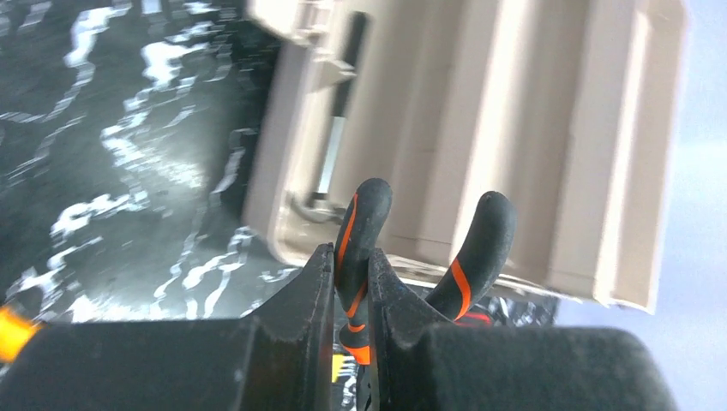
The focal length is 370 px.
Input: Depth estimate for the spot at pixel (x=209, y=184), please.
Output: 34.8 cm
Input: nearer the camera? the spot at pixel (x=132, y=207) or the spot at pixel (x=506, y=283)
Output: the spot at pixel (x=132, y=207)
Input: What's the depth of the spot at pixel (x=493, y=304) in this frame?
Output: 64.4 cm
